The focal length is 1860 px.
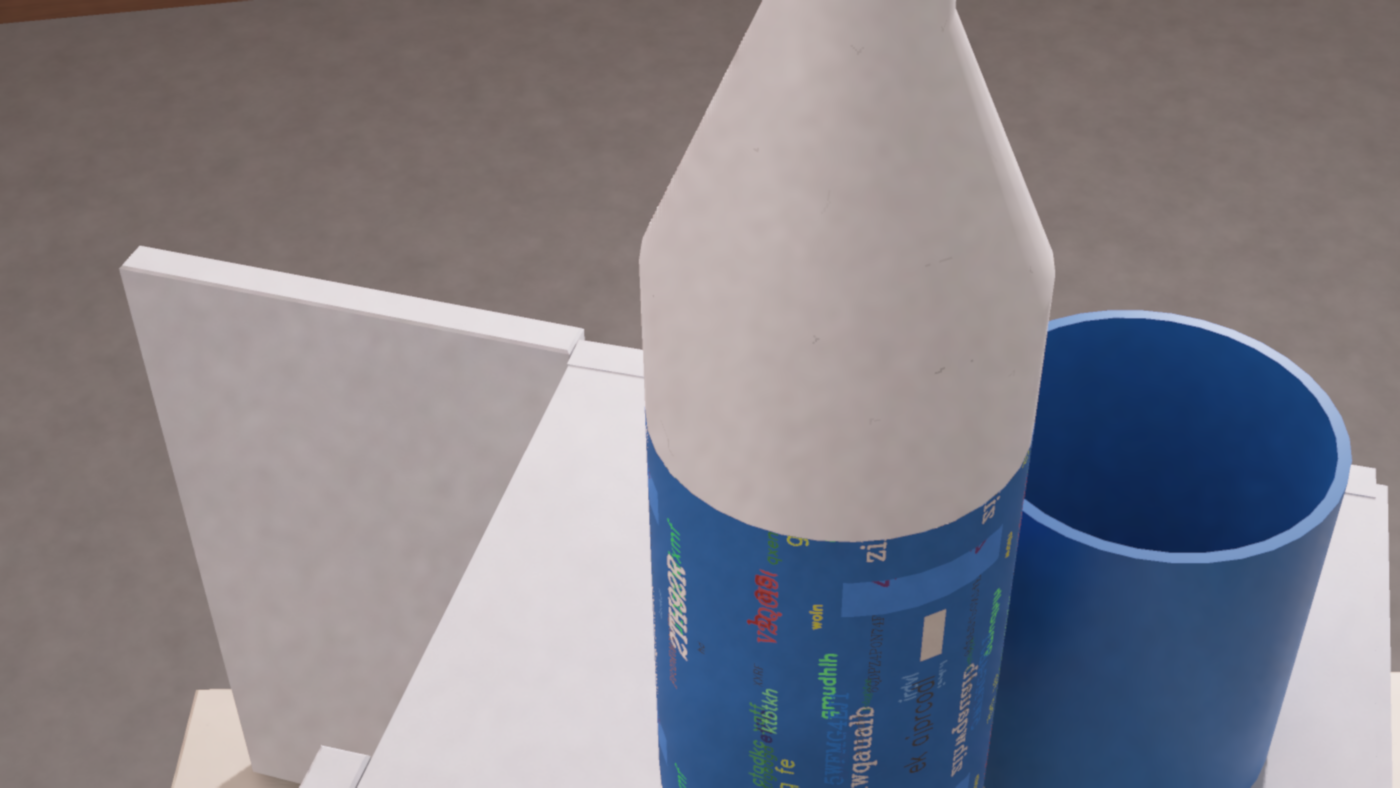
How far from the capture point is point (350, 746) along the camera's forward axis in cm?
80.2

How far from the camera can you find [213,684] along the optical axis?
1.88 m

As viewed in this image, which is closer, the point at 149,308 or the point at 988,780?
the point at 988,780

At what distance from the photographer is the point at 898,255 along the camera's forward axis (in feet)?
1.01

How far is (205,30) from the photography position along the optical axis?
2882mm

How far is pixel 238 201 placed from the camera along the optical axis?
8.291 feet

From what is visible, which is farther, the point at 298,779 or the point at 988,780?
the point at 298,779

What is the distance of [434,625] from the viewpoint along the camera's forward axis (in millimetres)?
731

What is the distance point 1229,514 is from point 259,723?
47.6cm

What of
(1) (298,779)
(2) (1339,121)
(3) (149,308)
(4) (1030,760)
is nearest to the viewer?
(4) (1030,760)

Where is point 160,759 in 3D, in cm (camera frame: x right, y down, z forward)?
(-52.4, 35.5, 180.6)

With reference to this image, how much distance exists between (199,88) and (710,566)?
2556 mm

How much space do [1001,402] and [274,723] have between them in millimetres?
554

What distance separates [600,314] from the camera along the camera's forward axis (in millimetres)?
2329

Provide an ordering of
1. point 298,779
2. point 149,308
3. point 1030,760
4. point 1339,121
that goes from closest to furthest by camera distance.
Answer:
point 1030,760
point 149,308
point 298,779
point 1339,121

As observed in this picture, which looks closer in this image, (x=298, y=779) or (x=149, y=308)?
(x=149, y=308)

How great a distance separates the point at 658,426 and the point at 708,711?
2.71 inches

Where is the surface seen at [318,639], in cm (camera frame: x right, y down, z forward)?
(-15.6, 10.0, 76.0)

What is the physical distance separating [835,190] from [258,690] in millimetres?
560

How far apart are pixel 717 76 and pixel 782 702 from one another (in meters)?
2.45

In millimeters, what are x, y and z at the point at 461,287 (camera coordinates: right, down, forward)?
(-304, -136, 2375)

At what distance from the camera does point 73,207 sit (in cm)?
252.1

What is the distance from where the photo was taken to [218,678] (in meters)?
1.88
